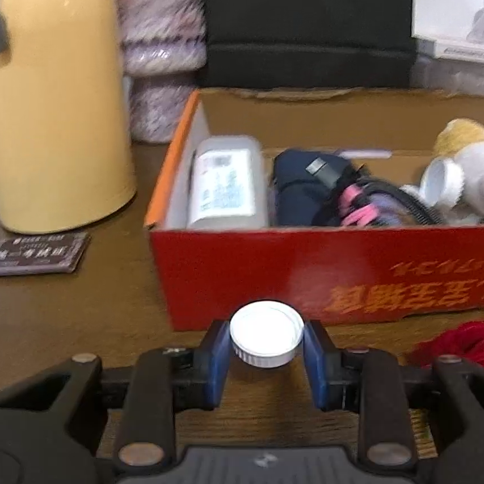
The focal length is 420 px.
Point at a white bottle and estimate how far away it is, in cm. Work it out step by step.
Pixel: (224, 185)
Opposite edges: (189, 183), (268, 183)
Span in the image = 268 - 189 = 79 px
Actual span ≈ 4.5 cm
Distance from the camera = focal length * actual span / span in the image = 420 * 4.5 / 79 = 23.9 cm
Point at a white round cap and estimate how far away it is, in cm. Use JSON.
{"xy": [266, 334], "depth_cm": 15.8}
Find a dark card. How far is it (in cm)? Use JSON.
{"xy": [34, 255], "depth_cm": 28.9}
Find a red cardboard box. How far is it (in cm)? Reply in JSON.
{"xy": [386, 276], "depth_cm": 20.8}
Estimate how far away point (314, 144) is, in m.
0.408
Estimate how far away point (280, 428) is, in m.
0.174
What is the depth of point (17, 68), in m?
0.256
